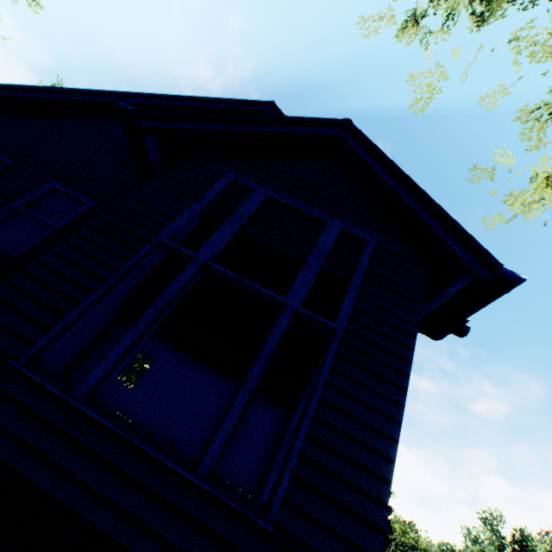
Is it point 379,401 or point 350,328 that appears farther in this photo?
point 350,328

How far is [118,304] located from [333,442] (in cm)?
1381

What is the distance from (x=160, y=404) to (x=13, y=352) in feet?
37.1

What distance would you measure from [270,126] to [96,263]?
3266mm

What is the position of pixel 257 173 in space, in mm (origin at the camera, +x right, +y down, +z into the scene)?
(-304, -1677, 4527)

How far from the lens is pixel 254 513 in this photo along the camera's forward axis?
6.81 ft

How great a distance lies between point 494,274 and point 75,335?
5385 mm

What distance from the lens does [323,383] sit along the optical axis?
2715 millimetres

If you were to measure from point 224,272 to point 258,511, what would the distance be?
2.24 meters

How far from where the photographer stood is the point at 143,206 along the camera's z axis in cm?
372

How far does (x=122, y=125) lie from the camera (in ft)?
22.0

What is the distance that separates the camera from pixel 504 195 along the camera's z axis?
1000 centimetres

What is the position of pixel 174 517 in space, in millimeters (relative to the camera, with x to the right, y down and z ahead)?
(-734, 1753, 2000)

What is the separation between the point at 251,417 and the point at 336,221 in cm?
1121

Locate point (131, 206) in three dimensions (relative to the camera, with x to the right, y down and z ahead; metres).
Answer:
(-1.93, -0.93, 3.68)

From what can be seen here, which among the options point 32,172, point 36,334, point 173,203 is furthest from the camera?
point 32,172

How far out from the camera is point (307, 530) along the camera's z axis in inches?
81.6

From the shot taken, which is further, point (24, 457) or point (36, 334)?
point (36, 334)

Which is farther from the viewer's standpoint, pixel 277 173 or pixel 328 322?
pixel 277 173

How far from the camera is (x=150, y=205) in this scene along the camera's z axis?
3746 millimetres

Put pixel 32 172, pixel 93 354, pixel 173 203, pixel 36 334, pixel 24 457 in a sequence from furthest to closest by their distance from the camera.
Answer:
pixel 93 354 > pixel 32 172 > pixel 173 203 > pixel 36 334 > pixel 24 457

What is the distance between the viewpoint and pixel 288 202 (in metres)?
4.23

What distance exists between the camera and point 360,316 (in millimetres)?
3250
